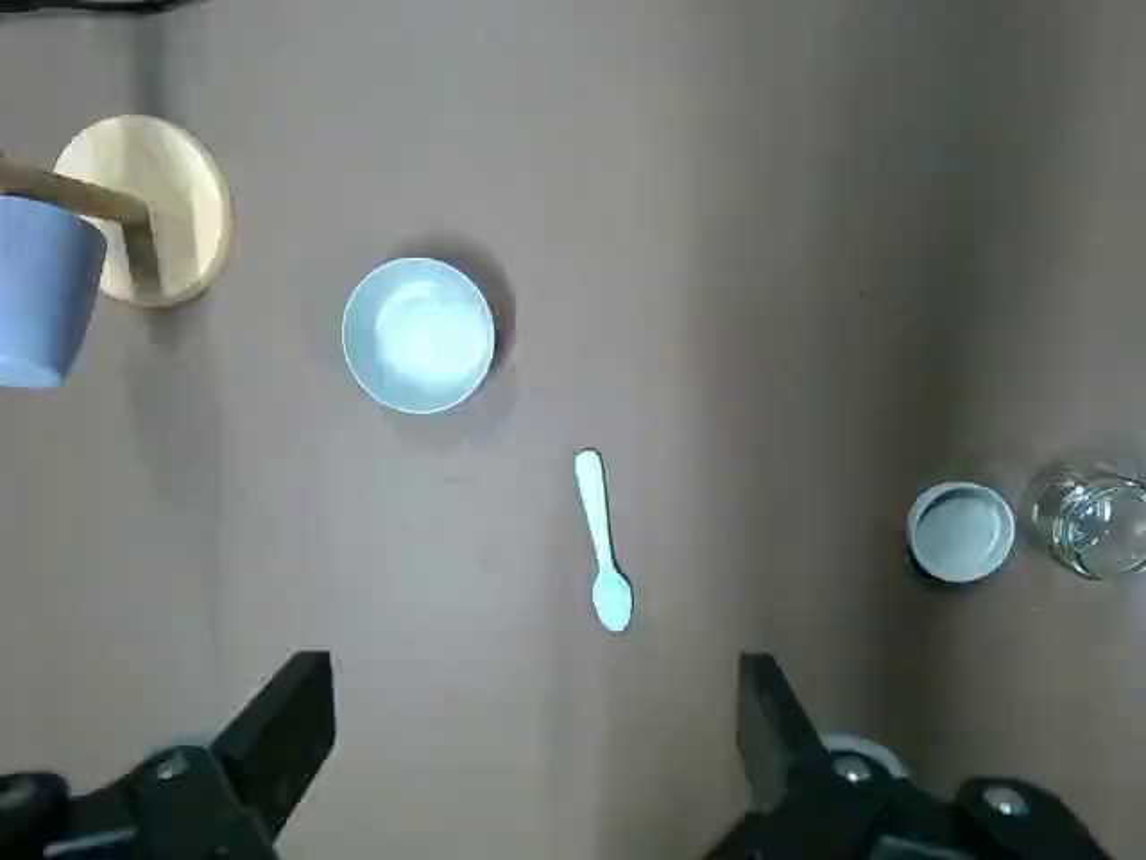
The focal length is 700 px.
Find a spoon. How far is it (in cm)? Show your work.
Pixel: (611, 586)
Edge pixels: (592, 451), (617, 632)
Size in pixels = √((617 - 592)² + (632 - 451)²) = 183 px
Real size ≈ 16.3 cm
Distance from the camera = focal length · real size / size in pixels = 700 · 16.3 / 183 = 62.3 cm
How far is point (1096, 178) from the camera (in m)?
0.544
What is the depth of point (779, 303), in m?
0.568
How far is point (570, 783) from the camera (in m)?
0.640
